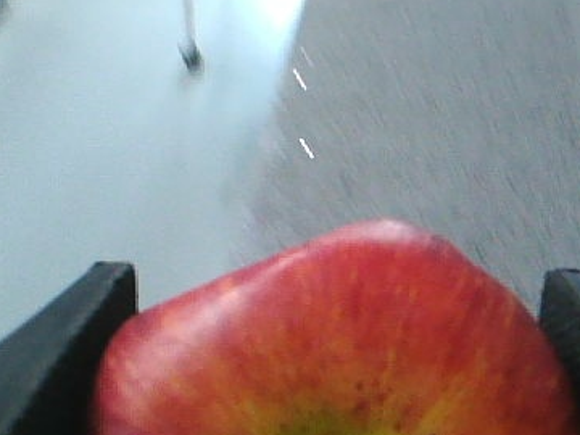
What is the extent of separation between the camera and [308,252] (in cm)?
10.5

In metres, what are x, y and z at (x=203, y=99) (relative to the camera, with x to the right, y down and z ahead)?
(-0.220, -0.301, 2.019)

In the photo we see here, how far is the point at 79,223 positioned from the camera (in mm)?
1790

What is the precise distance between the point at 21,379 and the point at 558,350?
6.5cm

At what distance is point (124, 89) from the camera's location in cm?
208.3

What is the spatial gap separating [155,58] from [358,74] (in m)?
1.540

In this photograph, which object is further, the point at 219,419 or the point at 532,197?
the point at 532,197

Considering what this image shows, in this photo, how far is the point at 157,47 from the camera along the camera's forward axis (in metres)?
2.188

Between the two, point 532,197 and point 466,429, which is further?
point 532,197

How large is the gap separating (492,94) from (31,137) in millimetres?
1559

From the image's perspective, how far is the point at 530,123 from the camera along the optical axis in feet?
2.075

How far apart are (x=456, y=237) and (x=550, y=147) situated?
4.67 inches

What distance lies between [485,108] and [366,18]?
0.564 ft

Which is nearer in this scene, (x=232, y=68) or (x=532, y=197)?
(x=532, y=197)

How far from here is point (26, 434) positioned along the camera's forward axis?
84mm

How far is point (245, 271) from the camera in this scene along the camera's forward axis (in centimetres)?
10.8

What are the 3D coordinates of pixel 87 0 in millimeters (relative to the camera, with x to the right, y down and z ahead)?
(-606, -650, 2376)

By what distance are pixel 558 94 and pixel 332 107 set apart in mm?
191

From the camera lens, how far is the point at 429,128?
0.644m

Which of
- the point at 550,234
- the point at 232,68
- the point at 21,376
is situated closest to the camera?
the point at 21,376

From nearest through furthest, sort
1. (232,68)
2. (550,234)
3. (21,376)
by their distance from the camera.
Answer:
(21,376) → (550,234) → (232,68)

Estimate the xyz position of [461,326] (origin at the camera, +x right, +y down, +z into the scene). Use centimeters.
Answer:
(2.1, 1.3, 9.9)

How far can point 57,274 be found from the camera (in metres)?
1.700
